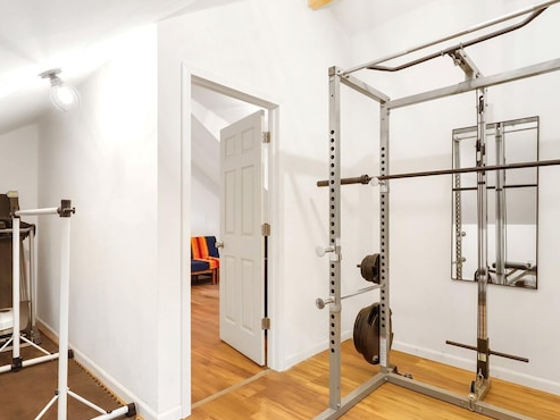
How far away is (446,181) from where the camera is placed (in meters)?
2.76

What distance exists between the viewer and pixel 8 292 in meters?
3.31

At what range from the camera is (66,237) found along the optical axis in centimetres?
177

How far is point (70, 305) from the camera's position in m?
2.98

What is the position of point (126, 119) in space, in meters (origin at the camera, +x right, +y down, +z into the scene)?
(-1.01, -0.59, 2.21)

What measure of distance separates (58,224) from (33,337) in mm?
1117

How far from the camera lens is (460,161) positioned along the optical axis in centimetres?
269

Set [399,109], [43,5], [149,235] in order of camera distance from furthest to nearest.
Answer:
1. [399,109]
2. [149,235]
3. [43,5]

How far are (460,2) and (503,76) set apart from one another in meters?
1.14

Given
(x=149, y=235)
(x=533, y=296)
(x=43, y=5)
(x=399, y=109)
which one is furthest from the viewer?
(x=399, y=109)

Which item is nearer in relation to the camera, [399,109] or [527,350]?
[527,350]

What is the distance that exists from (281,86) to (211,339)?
2.44m

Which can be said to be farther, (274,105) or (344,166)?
(344,166)

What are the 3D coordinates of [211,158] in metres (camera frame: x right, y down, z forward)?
(-1.20, -0.91, 5.94)

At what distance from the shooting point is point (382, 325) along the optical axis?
239 centimetres

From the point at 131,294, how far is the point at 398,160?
7.94ft

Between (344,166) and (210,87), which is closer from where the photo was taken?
(210,87)

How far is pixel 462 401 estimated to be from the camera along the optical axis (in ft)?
6.79

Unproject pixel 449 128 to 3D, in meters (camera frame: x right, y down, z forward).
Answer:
(1.36, -0.65, 2.75)

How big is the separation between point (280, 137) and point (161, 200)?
1135 millimetres

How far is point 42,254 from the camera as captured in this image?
3.72m

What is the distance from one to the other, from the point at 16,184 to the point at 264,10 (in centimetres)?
337

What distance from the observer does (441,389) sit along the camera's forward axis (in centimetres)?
221
